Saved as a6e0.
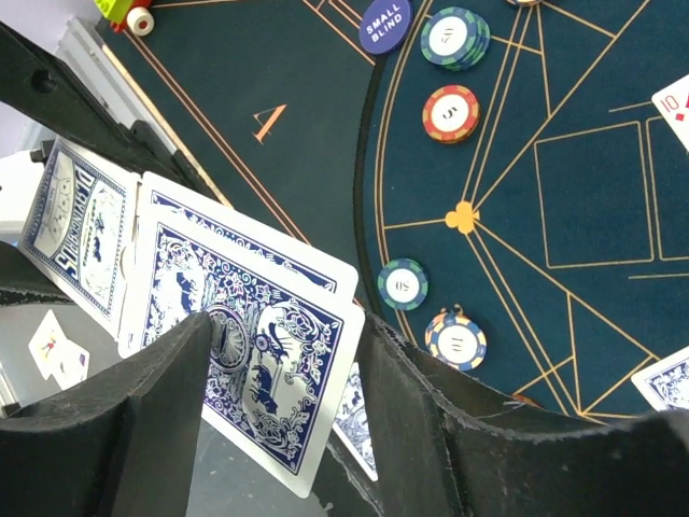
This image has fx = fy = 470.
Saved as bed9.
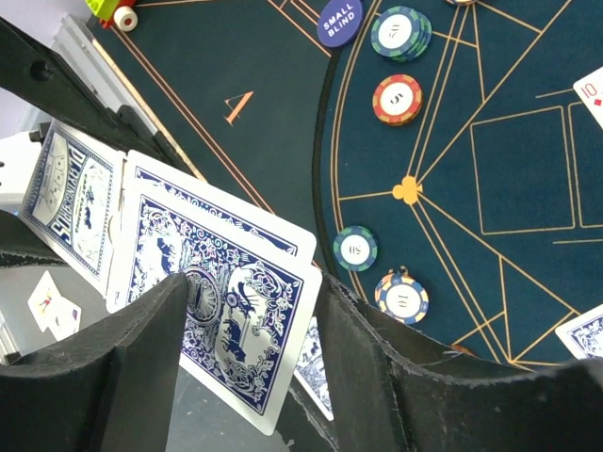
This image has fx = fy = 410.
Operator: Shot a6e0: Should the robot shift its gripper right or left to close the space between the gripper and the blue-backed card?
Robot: left
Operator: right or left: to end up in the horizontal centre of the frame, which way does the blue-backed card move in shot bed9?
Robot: right
